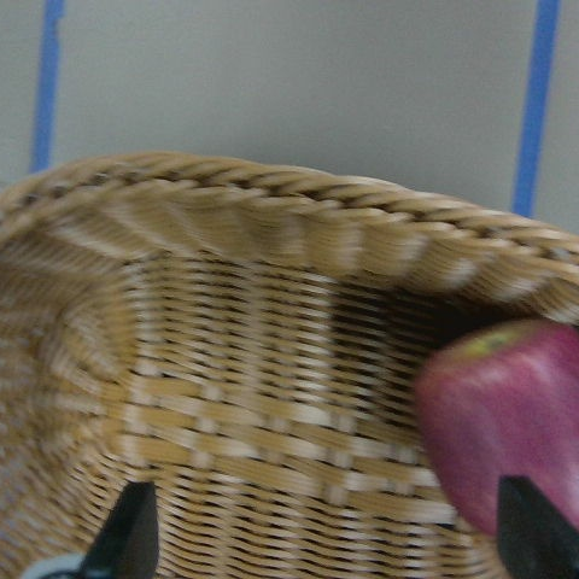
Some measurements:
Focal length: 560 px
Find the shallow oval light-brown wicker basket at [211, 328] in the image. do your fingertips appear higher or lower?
The fingertips are lower in the image.
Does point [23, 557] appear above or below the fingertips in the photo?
Point [23, 557] appears below the fingertips in the photo.
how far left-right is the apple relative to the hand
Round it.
0.07 metres right, approximately.
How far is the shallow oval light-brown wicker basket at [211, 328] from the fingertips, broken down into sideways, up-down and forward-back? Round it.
Looks like 0.04 metres left, 0.03 metres up and 0.10 metres forward.
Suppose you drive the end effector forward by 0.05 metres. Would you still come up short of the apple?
No.
